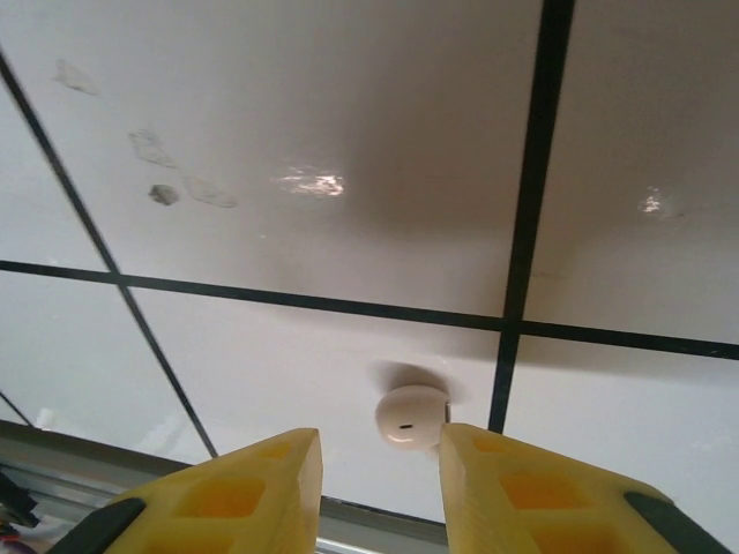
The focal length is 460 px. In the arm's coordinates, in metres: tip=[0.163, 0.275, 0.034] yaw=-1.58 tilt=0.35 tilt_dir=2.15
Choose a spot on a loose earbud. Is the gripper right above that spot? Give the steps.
Loose earbud: at (410, 416)
Going straight down, the gripper lands at: (406, 365)
Error right in the picture: about 0.003 m
Error up in the picture: about -0.007 m
Picture right, in the arm's axes = (cos(yaw), sin(yaw)) = (cos(-1.58), sin(-1.58)) = (-0.009, -1.000)
Picture up, in the arm's axes = (-sin(yaw), cos(yaw)) = (1.000, -0.009)
Move = error right * picture right + error up * picture up = 0.003 * (-0.009, -1.000) + (-0.007) * (1.000, -0.009) = (-0.007, -0.003) m
Target = tip + move = (0.163, 0.275) + (-0.007, -0.003) = (0.156, 0.272) m
Length of the move = sqrt((-0.007)^2 + (-0.003)^2) = 0.008 m
Lined up (within 0.02 m)? 0.008 < 0.02, so yes
